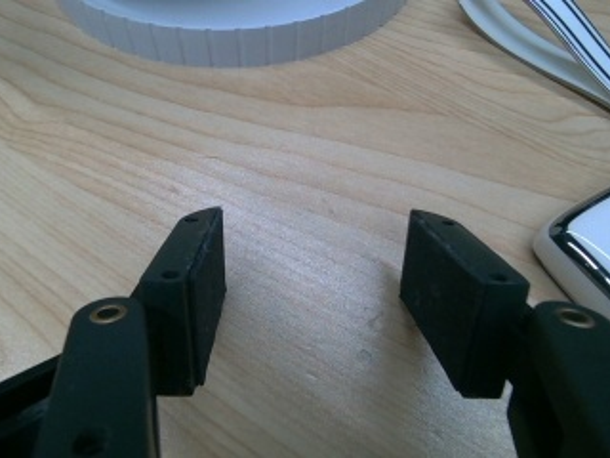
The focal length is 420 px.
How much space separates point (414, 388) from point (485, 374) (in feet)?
0.091

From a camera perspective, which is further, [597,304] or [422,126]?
[422,126]

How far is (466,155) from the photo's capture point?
135 millimetres

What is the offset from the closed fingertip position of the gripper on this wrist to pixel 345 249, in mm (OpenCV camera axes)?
(9, -1, 3)

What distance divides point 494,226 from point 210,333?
86mm

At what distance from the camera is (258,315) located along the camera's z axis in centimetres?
10.5

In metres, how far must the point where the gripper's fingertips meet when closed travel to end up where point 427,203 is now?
0.039

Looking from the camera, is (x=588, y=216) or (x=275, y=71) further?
(x=275, y=71)

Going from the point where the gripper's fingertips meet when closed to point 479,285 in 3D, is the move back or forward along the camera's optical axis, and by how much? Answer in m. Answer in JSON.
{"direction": "back", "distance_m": 0.044}

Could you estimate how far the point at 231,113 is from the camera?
138 millimetres

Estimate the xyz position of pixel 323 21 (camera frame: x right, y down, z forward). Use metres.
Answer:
(0.006, -0.073, 0.145)

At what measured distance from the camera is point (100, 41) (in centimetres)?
15.3

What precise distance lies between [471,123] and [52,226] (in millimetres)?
135

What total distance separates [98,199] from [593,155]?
15.5 cm

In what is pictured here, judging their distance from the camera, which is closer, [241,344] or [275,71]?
[241,344]

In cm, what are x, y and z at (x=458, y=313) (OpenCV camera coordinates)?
(2.7, 1.5, 7.5)

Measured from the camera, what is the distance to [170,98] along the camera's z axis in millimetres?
140

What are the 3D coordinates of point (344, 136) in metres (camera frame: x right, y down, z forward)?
(0.012, -0.030, 0.136)

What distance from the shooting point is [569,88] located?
0.501 ft

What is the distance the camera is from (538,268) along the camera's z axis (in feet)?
0.378

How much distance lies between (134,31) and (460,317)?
0.140 meters

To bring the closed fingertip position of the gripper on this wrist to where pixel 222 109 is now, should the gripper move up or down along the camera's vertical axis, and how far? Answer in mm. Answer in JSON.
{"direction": "up", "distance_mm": 47}

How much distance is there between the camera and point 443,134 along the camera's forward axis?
5.46 inches

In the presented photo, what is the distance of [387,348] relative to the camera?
4.05 inches

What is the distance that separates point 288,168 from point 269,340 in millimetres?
53
